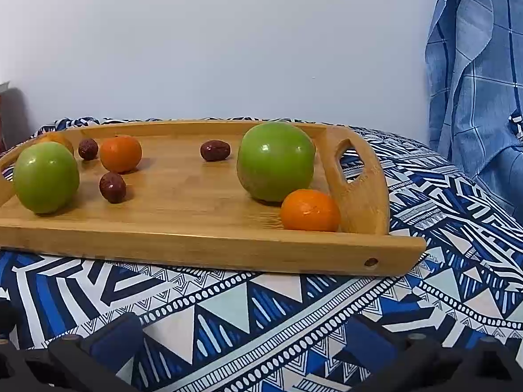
- would the small orange mandarin located at (306, 209) be more than 0.071 meters across
(Y/N)
- N
- Say the depth of the wooden tray. Measure in meters.
- roughly 0.232 meters
- please estimate depth for the small orange mandarin located at (306, 209)
Measure in meters.
- roughly 0.184 meters
